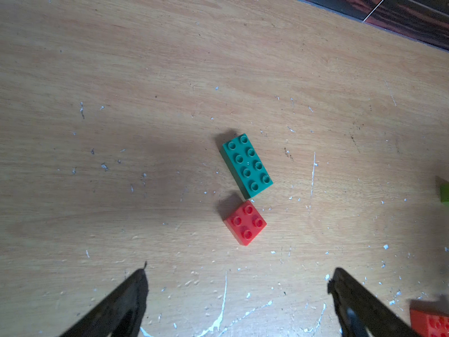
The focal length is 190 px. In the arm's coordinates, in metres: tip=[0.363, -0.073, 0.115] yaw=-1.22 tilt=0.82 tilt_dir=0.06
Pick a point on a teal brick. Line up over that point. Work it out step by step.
Teal brick: pixel (242, 160)
Spot straight below the gripper: (202, 255)
Offset right in the image ~ 0.037 m
Offset up in the image ~ 0.092 m
Image right, in the arm's axes = (cos(yaw), sin(yaw)) = (cos(-1.22), sin(-1.22)) = (0.344, -0.939)
Image up, in the arm's axes = (-sin(yaw), cos(yaw)) = (0.939, 0.344)
Move = offset right * image right + offset up * image up = 0.037 * (0.344, -0.939) + 0.092 * (0.939, 0.344) = (0.099, -0.003) m
New position = tip + move = (0.363, -0.073) + (0.099, -0.003) = (0.462, -0.076) m
Length of the move = sqrt(0.099**2 + (-0.003)**2) = 0.099 m
Lined up already (within 0.02 m)? 0.099 >= 0.02, so no
